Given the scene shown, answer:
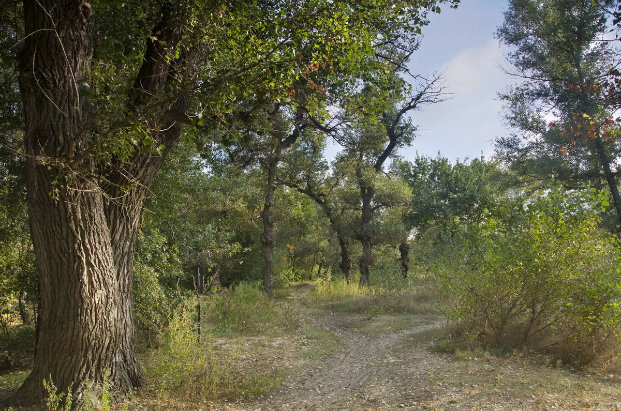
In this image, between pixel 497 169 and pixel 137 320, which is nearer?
pixel 137 320

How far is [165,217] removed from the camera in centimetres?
710

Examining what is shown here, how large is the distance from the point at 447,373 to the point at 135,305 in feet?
16.5

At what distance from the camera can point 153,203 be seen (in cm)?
680

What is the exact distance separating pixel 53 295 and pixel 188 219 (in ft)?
20.2

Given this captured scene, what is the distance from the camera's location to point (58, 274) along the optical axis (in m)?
3.82

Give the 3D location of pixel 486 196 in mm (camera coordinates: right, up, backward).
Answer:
(9344, 495, -19125)

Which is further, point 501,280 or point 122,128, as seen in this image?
point 501,280

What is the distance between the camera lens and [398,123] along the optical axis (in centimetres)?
1645

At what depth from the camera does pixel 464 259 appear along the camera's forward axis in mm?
6891

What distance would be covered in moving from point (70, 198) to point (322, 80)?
414cm

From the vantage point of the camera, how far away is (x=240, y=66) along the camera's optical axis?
14.5 ft

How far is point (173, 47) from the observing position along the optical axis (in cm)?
459

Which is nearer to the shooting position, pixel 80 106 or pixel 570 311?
pixel 80 106

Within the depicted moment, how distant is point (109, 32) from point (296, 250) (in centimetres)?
2255

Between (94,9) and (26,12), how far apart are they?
57.6 inches

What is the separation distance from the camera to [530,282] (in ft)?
18.5

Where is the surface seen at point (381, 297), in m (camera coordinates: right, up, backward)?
(2.19, -2.82, -11.06)

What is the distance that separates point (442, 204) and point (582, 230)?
1452 centimetres

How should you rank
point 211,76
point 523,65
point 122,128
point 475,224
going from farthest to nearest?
point 523,65, point 475,224, point 211,76, point 122,128

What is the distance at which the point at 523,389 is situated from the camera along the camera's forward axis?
4.29 meters

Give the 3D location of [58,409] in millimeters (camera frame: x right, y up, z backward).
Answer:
(-2572, -2084, -3666)

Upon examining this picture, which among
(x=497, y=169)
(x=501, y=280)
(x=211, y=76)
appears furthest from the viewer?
(x=497, y=169)
